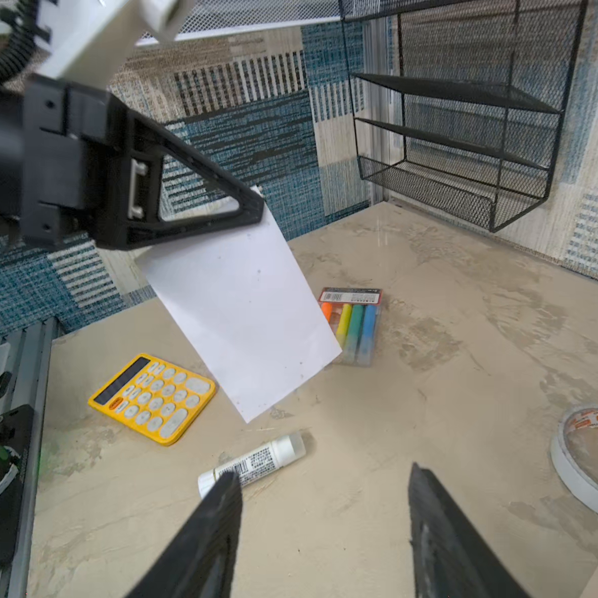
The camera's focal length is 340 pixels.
range to the letter at column 247, row 314 from gripper tips	141mm
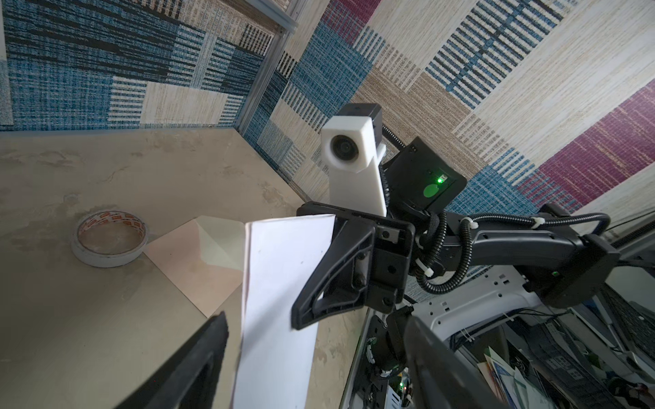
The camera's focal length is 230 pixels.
range to the tape roll at column 108, row 242 from gripper tips	430mm
